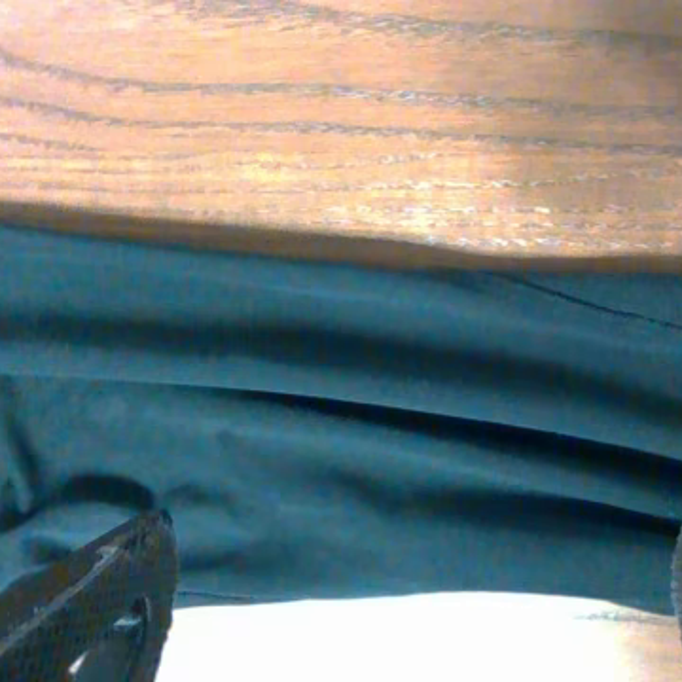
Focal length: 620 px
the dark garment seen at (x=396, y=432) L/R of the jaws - left
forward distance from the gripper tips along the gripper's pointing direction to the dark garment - 9.7 cm
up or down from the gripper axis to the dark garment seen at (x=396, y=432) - down
